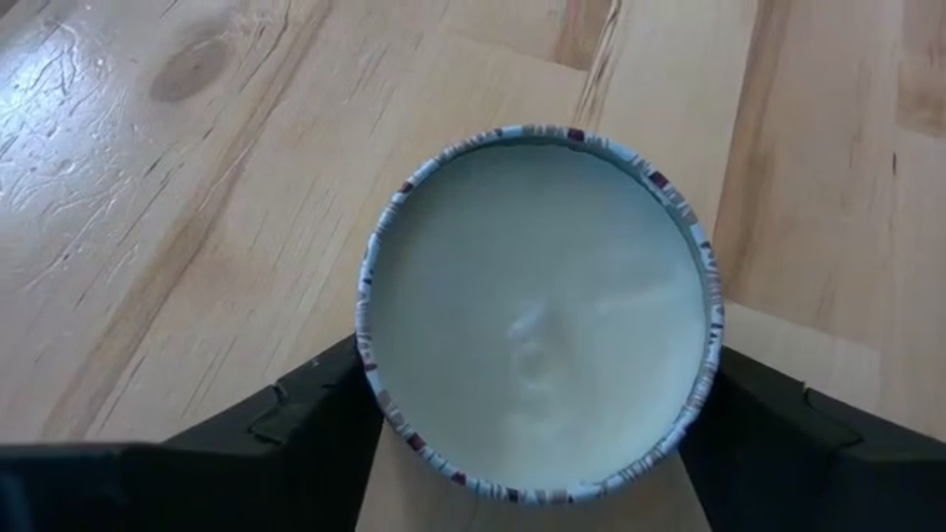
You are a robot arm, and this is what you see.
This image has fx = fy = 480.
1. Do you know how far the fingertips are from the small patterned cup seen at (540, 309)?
About 2.6 cm.
